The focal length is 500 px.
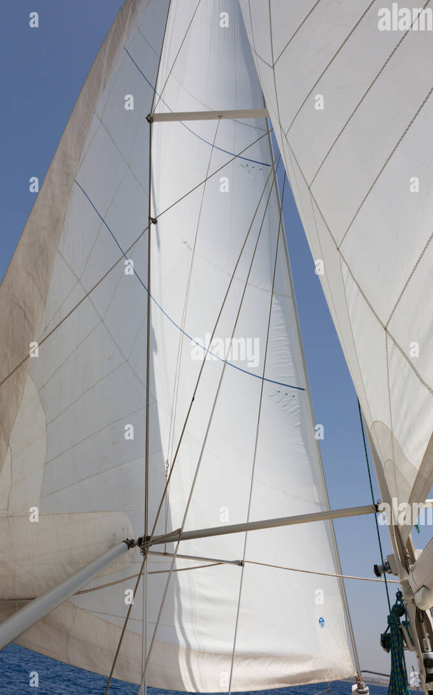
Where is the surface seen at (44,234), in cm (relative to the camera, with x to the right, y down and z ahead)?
(-122, -79, 364)

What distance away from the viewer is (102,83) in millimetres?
4214

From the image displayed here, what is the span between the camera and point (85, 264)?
4157 mm

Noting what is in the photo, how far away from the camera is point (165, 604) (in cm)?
414

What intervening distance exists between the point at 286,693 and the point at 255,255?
40.7 meters

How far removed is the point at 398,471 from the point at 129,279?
303 centimetres

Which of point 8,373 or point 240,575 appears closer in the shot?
point 8,373

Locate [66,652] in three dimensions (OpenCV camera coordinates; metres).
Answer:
(-1.11, 2.25, 3.60)

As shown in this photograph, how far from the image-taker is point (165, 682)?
3.95 metres

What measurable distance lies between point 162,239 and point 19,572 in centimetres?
308

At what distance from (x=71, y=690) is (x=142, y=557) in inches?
804

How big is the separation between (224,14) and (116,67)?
231 cm

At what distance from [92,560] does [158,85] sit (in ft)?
14.4

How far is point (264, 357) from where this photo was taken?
5.32m

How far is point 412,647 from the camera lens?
2.56 metres

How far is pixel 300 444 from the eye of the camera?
5212 mm

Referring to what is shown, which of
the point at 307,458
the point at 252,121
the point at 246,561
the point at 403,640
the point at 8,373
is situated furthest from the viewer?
the point at 252,121

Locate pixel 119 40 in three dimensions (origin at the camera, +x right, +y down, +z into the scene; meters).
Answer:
(-0.82, -2.59, 4.46)

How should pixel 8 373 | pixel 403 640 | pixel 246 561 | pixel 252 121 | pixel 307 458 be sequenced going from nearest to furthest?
pixel 403 640 → pixel 8 373 → pixel 246 561 → pixel 307 458 → pixel 252 121

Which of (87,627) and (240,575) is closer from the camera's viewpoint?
(87,627)

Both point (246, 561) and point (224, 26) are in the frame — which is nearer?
point (246, 561)

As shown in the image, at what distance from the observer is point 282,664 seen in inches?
171

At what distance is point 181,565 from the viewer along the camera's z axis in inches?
172
